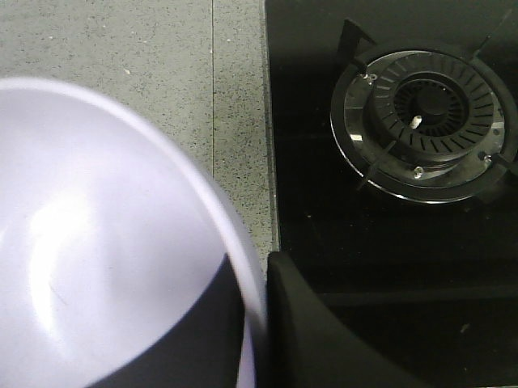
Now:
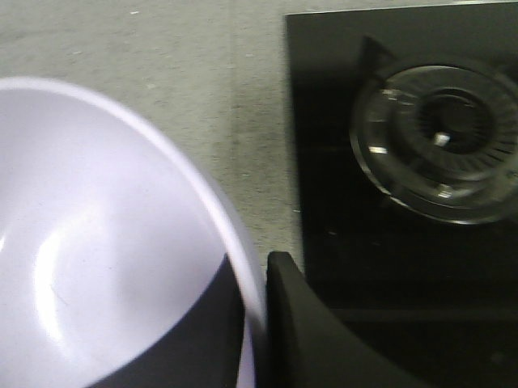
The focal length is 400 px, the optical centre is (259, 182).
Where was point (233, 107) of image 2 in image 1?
[212, 93]
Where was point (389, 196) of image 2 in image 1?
[365, 179]
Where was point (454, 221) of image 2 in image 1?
[427, 202]
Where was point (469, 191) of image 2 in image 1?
[442, 172]
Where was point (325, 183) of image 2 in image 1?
[304, 168]
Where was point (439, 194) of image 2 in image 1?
[414, 176]
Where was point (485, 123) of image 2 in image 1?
[460, 107]
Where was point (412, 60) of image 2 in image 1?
[390, 45]
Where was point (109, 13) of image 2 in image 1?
out of view
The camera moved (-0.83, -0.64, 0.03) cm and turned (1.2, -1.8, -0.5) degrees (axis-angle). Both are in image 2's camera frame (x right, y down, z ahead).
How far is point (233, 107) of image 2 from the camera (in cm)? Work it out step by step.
Same point in image 1: (212, 93)
Lens distortion: small
Corrected for the turn = (212, 93) rotated by (-1.2, 1.8, 0.5) degrees = (226, 102)
Shift in x = 226 − 233 = -7 px, too small to triangulate
Depth ≈ 42.3 cm
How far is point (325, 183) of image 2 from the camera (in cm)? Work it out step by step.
Same point in image 1: (304, 168)
Lens distortion: small
Corrected for the turn = (304, 168) rotated by (-1.2, 1.8, 0.5) degrees = (317, 177)
Shift in x = 317 − 325 = -8 px, too small to triangulate
Depth ≈ 37.8 cm
